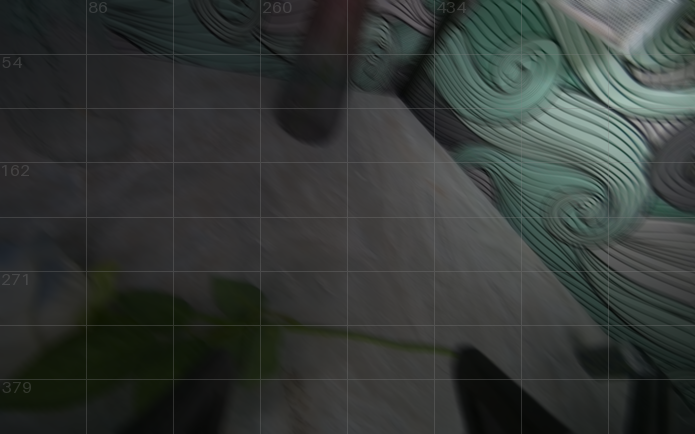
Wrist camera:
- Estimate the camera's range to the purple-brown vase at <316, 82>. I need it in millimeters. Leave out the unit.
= 334
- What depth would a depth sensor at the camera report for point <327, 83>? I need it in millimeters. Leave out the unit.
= 335
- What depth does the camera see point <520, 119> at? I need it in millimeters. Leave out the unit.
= 525
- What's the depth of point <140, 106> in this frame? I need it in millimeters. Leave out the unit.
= 295
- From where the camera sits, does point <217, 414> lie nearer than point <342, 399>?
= yes
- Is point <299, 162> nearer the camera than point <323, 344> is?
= no
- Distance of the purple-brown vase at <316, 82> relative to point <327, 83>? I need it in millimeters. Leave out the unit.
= 16
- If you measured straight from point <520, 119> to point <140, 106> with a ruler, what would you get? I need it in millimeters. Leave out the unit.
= 673
